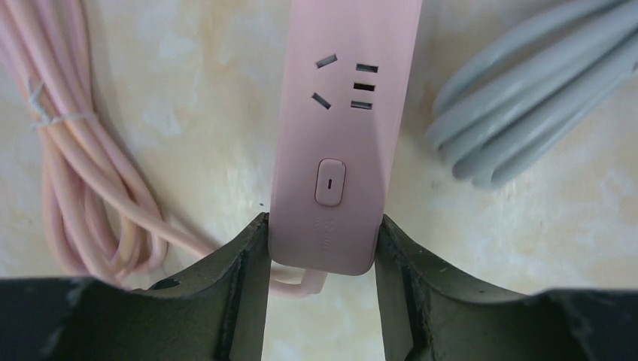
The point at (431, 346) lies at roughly 6.7 cm from the camera.
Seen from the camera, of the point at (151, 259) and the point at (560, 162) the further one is the point at (151, 259).
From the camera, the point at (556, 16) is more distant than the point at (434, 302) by 4.1 cm.
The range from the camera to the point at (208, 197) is 16.5 cm.
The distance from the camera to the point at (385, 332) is 11.7 cm.
